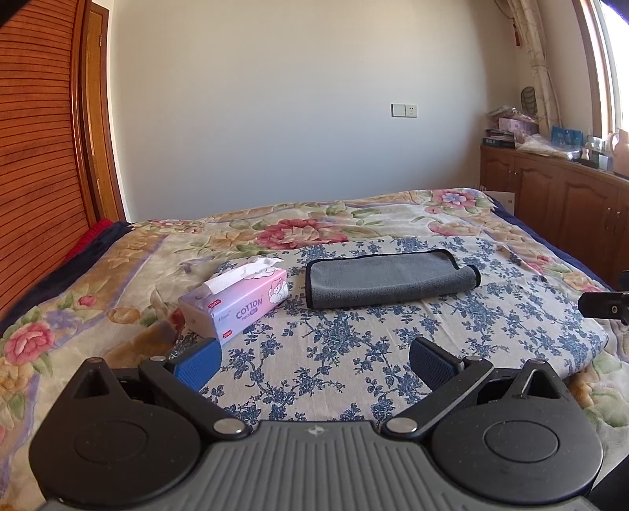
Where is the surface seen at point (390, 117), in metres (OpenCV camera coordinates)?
(0.452, -0.950, 1.586)

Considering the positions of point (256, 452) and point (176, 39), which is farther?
point (176, 39)

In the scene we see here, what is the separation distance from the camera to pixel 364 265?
0.561 m

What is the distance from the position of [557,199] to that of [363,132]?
1181 millimetres

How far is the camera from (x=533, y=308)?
0.382 meters

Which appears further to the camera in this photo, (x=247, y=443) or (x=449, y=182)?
(x=449, y=182)

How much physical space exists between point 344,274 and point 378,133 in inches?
56.15

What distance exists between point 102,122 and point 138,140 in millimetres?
305

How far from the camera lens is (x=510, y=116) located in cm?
134.9

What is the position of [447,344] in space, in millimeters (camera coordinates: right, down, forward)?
(167, 93, 343)

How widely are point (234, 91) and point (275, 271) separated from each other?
1.523 m

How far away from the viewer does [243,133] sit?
1.573 m

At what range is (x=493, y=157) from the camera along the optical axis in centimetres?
155.3

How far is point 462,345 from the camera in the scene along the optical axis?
337 millimetres

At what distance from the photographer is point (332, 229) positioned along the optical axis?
85.8 centimetres

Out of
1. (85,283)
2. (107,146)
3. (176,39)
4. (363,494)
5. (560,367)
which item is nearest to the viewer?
(363,494)

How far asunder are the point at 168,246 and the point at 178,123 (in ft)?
3.886

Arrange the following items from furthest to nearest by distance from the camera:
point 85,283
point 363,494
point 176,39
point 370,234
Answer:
1. point 176,39
2. point 370,234
3. point 85,283
4. point 363,494

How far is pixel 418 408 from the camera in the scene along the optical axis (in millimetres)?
67

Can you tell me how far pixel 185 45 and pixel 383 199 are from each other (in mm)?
1559

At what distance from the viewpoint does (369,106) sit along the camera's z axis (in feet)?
5.087

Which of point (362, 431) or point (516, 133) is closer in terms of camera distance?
point (362, 431)

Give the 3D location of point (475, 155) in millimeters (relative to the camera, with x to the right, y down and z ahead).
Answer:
(1087, -804, 1694)
